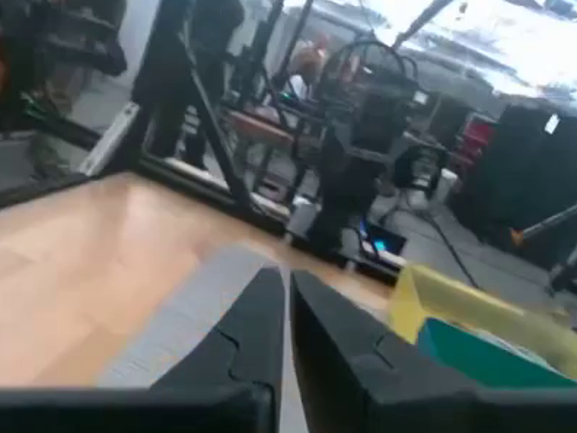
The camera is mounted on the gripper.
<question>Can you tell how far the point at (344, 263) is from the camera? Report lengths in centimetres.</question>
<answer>Around 75.6 cm.</answer>
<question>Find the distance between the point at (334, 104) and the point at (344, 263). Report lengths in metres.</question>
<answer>Around 0.255 m.</answer>
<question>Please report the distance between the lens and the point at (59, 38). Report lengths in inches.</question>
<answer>Roughly 30.2 in.</answer>
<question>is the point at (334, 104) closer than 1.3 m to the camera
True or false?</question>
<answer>true</answer>
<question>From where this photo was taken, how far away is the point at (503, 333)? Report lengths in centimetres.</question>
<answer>Estimated at 70.2 cm.</answer>
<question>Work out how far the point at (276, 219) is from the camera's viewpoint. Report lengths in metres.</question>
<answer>0.775 m.</answer>
